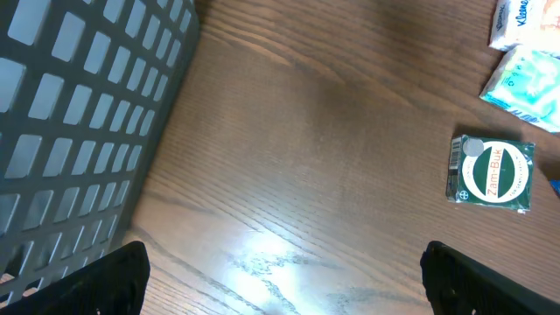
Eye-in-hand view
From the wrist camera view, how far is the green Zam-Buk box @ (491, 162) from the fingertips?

Distance is 25.2 centimeters.

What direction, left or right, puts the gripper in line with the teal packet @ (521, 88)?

It's right for the teal packet @ (521, 88).

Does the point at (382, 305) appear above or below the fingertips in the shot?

The point at (382, 305) appears below the fingertips in the shot.

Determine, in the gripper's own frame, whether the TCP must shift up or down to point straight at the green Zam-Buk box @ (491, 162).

Move down.

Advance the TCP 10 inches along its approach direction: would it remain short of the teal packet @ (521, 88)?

No

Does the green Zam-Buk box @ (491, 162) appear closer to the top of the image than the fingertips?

Yes.

